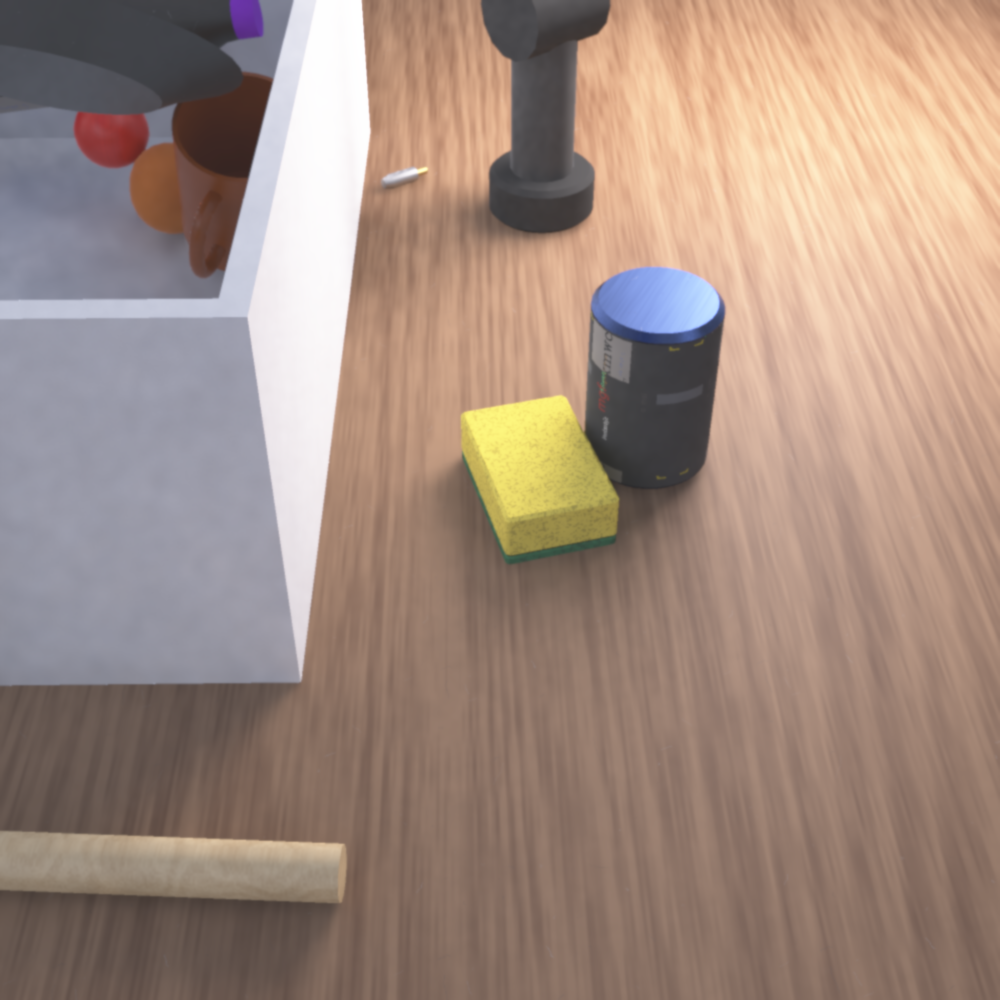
What is the distance between the camera and the can at x=652, y=375?
[A] 1132 mm [B] 1719 mm [C] 746 mm
-> C
Tell me which of the surface at x=50, y=817 and the sponge at x=538, y=479 sits nearer to the lens.
[A] the surface at x=50, y=817 [B] the sponge at x=538, y=479
-> A
distance from camera to the surface at x=119, y=433?
[A] 587 mm [B] 149 mm [C] 296 mm
-> A
Checking: how far is the can at x=652, y=375 from the plug at x=403, y=177?
[A] 793 mm [B] 402 mm [C] 204 mm
-> B
